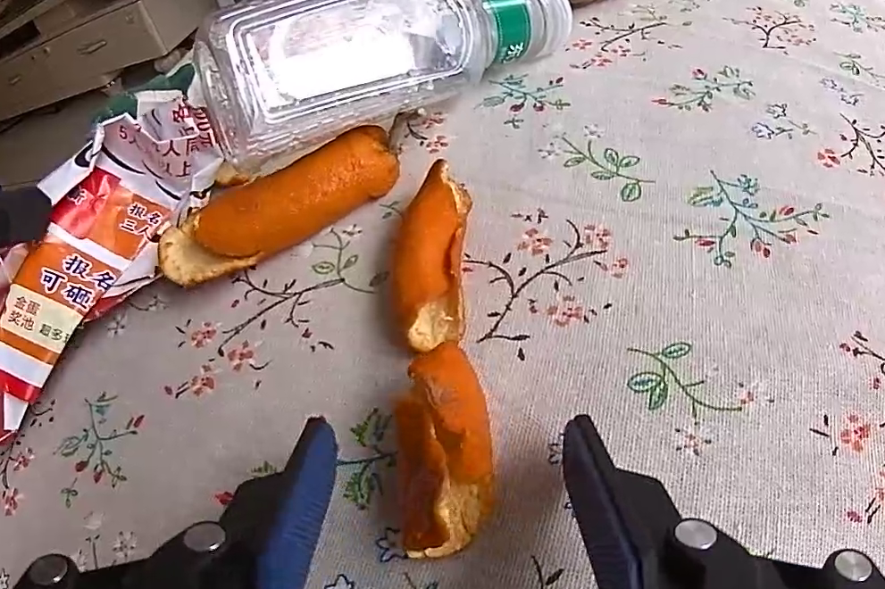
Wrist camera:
- the bottle at (294, 67) → the orange peel at (442, 421) length: 12.1 cm
- further back: the orange peel at (442, 421) or the floral cloth at (755, 240): the floral cloth
- object width the orange peel at (442, 421): 2.2 cm
